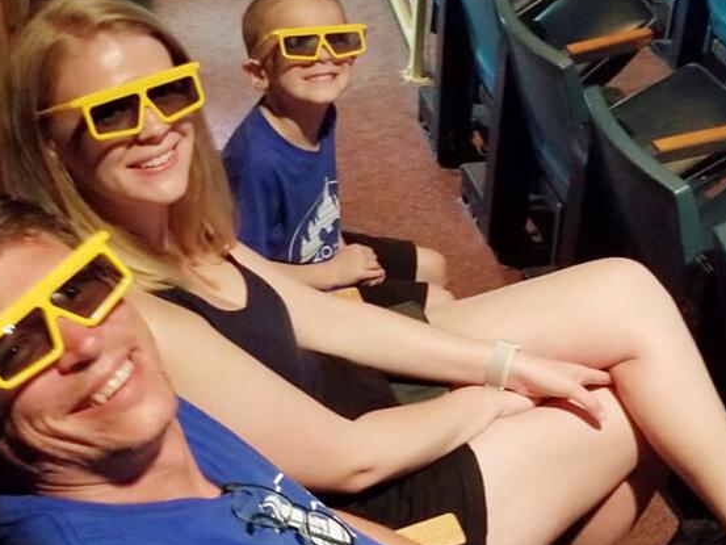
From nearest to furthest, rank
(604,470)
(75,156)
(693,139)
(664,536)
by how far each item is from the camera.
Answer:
(75,156)
(604,470)
(664,536)
(693,139)

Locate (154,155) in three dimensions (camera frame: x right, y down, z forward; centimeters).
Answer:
(-24, -13, 125)

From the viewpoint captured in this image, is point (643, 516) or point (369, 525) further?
point (643, 516)

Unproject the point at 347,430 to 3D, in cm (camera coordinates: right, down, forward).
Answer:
(-2, 19, 129)

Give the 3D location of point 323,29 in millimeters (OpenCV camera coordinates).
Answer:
(-67, -416, 1858)

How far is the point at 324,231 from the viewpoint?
1967 millimetres

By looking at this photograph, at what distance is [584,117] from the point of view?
6.27 feet

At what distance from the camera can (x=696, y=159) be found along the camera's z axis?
2.34m

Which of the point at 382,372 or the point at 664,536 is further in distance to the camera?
the point at 664,536

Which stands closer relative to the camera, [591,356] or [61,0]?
[61,0]

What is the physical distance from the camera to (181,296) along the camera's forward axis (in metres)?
1.25

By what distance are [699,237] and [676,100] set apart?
3.44 feet

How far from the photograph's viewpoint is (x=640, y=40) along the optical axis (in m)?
2.72

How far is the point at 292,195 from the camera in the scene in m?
1.85

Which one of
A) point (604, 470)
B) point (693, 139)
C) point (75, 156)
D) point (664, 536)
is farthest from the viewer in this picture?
point (693, 139)

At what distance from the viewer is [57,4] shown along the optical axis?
1220mm

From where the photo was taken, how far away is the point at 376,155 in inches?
127

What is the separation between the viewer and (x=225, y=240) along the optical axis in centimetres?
141

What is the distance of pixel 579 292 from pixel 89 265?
0.84 meters

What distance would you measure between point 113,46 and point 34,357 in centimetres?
49

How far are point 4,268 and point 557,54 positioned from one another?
4.28 feet

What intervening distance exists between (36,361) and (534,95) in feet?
4.95

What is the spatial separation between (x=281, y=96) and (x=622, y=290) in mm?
702
